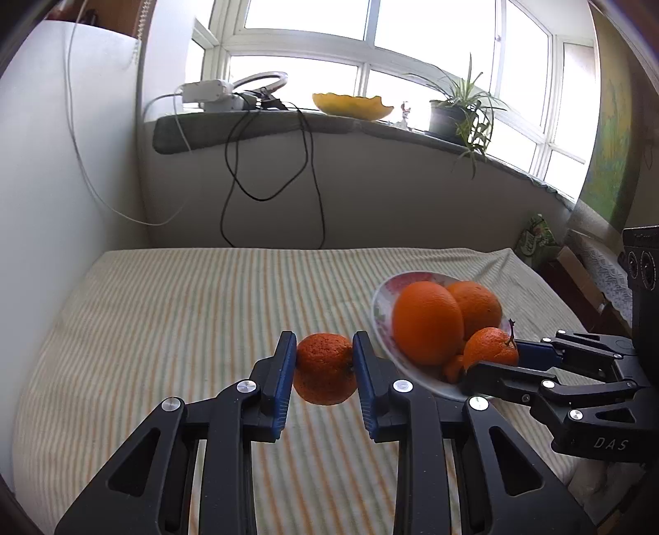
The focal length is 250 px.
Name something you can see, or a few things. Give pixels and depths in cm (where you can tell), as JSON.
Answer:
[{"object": "small mandarin", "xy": [325, 368], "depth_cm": 10.8}, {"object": "potted plant", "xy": [453, 115], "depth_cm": 46.7}, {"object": "plate", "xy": [381, 307], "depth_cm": 24.6}, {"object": "yellow bowl", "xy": [352, 106], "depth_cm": 45.3}, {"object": "white wall", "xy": [50, 206]}, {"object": "striped cloth", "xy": [185, 313], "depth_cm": 23.7}]

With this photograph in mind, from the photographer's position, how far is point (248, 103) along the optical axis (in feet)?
1.43

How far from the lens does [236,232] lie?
533 millimetres

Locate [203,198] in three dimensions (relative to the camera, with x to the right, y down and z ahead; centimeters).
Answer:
(-25.2, -15.7, 46.8)

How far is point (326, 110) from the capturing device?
50.8cm

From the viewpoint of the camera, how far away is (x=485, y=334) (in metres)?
0.12

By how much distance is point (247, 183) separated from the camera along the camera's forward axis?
475 mm

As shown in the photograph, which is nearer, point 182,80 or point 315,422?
point 315,422

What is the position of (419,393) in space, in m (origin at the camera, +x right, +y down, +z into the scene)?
(0.031, 0.039, 0.072)

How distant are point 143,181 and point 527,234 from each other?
116.4 cm

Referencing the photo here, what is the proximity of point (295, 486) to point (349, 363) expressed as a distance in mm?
106

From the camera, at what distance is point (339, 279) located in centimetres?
31.8

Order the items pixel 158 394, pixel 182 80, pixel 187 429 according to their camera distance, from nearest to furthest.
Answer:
pixel 187 429 → pixel 158 394 → pixel 182 80

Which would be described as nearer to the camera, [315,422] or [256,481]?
[256,481]

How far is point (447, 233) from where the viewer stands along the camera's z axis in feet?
2.17

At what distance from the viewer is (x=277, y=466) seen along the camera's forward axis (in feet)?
0.44

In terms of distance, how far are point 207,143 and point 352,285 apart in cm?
38.9

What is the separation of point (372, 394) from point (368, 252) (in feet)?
1.04
